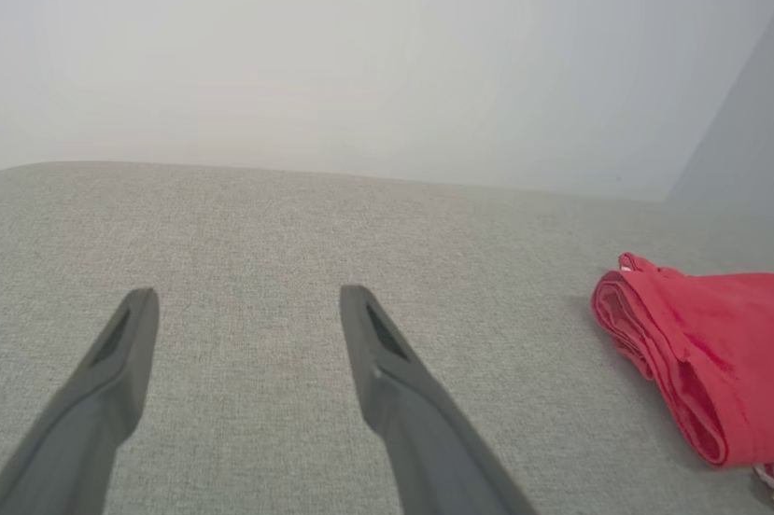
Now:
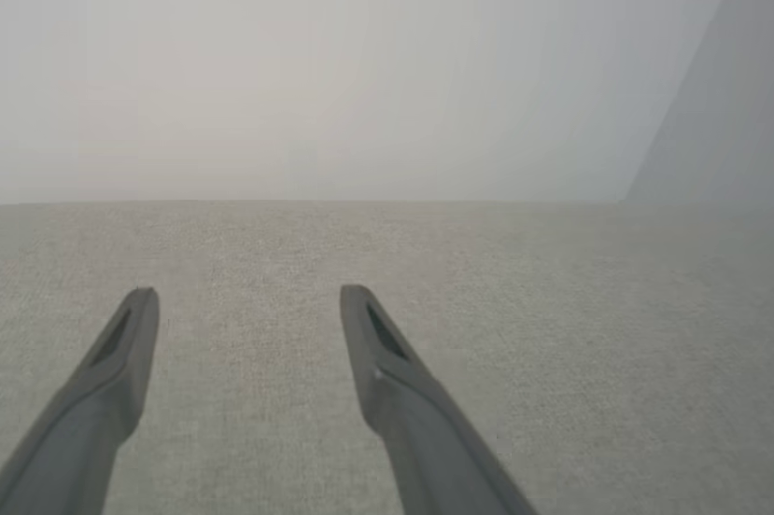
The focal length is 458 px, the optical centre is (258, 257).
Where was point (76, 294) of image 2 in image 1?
[181, 227]
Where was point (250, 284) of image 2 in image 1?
[322, 231]
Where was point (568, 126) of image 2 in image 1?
[613, 128]
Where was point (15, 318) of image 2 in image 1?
[136, 240]
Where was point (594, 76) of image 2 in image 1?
[642, 82]
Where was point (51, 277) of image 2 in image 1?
[160, 214]
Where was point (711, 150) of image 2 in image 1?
[755, 161]
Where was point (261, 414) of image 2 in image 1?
[335, 318]
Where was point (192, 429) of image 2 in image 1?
[282, 323]
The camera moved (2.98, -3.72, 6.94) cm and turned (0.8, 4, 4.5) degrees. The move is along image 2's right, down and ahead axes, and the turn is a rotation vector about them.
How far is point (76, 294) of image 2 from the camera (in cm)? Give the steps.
Same point in image 1: (181, 227)
Lens distortion: small
Corrected for the turn = (181, 227) rotated by (-0.8, -4, -4.5) degrees = (146, 241)
Parallax in x = 146 - 76 = 70 px
Pixels from centre = 146 - 258 = -112 px
Depth = (focal length * move right - pixels from centre * move ahead) / parallax = (458 * 2.98 - (-112) * 6.94) / 70 = (1364.84 - (-777.28)) / 70 = 2142.12 / 70 = 30.6 cm
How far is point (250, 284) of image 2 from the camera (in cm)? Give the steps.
Same point in image 1: (322, 231)
Lens distortion: small
Corrected for the turn = (322, 231) rotated by (-0.8, -4, -4.5) degrees = (288, 234)
Parallax in y = 234 - 284 = -50 px
Pixels from centre = 234 - 257 = -23 px
Depth = (focal length * move down - pixels from centre * move ahead) / parallax = (458 * (-3.72) - (-23) * 6.94) / (-50) = (-1703.76 - (-159.62)) / (-50) = -1544.14 / (-50) = 30.9 cm
